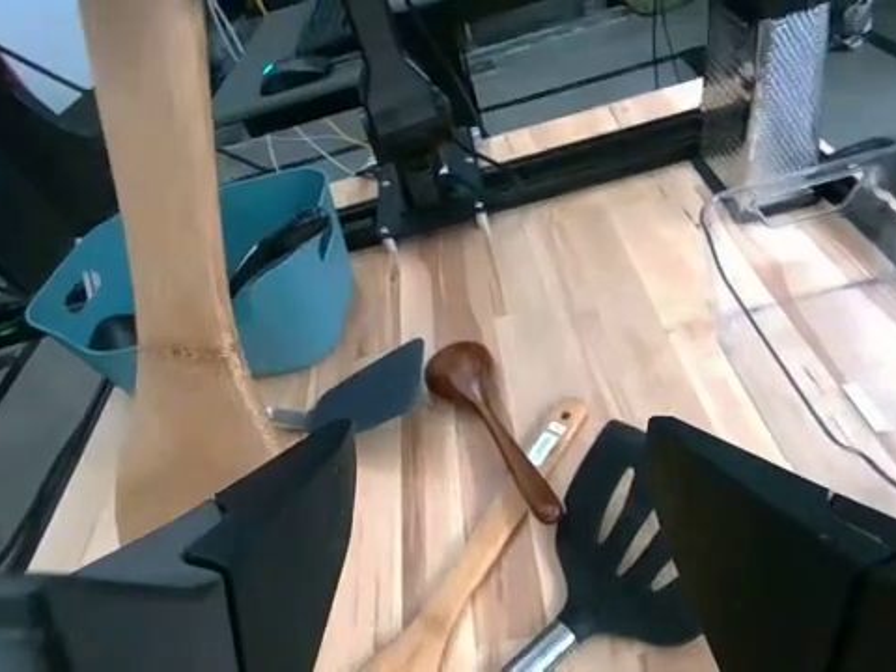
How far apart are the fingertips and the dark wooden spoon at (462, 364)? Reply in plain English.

The distance from the fingertips to the dark wooden spoon at (462, 364) is 38.9 cm.

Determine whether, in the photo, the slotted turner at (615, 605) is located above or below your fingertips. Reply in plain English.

The slotted turner at (615, 605) appears below the fingertips in the photo.

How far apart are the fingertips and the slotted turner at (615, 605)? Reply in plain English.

The distance from the fingertips to the slotted turner at (615, 605) is 27.7 cm.

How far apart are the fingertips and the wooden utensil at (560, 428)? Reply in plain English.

The distance from the fingertips to the wooden utensil at (560, 428) is 34.1 cm.

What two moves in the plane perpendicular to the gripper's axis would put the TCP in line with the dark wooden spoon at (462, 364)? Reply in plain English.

To center the dark wooden spoon at (462, 364) on the tool axis, the gripper moves 0.4 cm to the left and 14.2 cm down.

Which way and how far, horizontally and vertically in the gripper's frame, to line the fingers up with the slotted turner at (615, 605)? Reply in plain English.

Aligning the claw with the slotted turner at (615, 605) in the gripper's frame takes 8.0 cm to the right and 20.6 cm down.

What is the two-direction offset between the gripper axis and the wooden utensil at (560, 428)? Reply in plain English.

To center the wooden utensil at (560, 428) on the tool axis, the gripper moves 6.7 cm to the right and 16.2 cm down.

